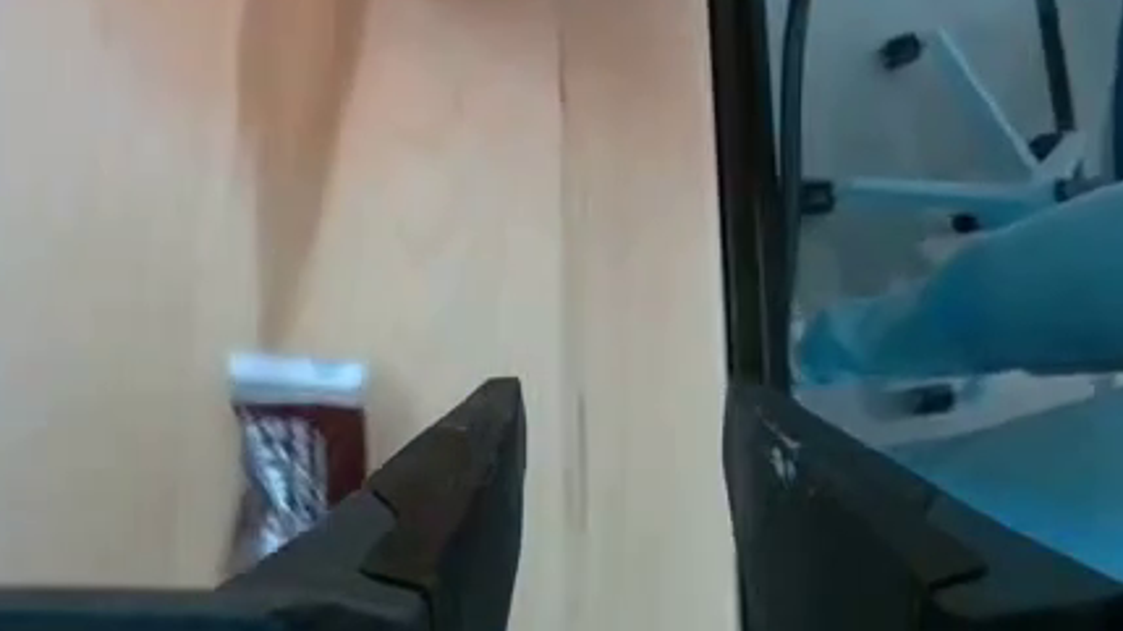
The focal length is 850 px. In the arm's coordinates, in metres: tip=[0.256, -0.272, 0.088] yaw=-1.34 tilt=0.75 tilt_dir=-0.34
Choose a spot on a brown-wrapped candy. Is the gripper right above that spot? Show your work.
Brown-wrapped candy: at (291, 464)
Spot straight below the gripper: (410, 462)
Offset right in the picture ~ -0.028 m
Offset up in the picture ~ -0.002 m
Picture right, in the arm's axes = (cos(yaw), sin(yaw)) = (cos(-1.34), sin(-1.34)) = (0.229, -0.973)
Picture up, in the arm's axes = (-sin(yaw), cos(yaw)) = (0.973, 0.229)
Move = offset right * picture right + offset up * picture up = -0.028 * (0.229, -0.973) + (-0.002) * (0.973, 0.229) = (-0.008, 0.027) m
Goal = tip + move = (0.256, -0.272) + (-0.008, 0.027) = (0.248, -0.245) m
Length of the move = sqrt((-0.008)**2 + 0.027**2) = 0.028 m
Lined up (within 0.02 m)? 0.028 >= 0.02, so no
